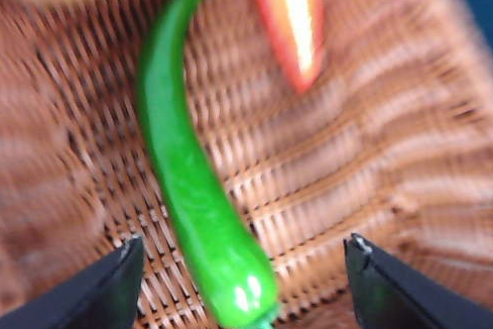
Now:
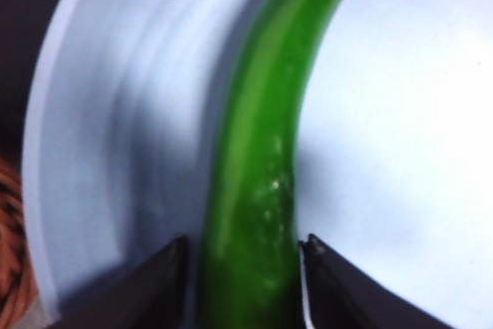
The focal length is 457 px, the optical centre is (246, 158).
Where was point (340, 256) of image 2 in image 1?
on the gripper
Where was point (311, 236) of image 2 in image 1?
on the gripper
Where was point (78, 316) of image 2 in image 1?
on the gripper
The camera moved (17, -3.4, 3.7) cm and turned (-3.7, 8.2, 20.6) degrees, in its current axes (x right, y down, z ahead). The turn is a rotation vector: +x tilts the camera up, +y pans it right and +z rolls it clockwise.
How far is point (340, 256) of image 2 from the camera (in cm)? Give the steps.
Match in image 1: it moves with the camera, so can't triangulate
Depth ≈ 11.5 cm
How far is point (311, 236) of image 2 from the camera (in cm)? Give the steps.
Match in image 1: it moves with the camera, so can't triangulate
Depth ≈ 13.3 cm
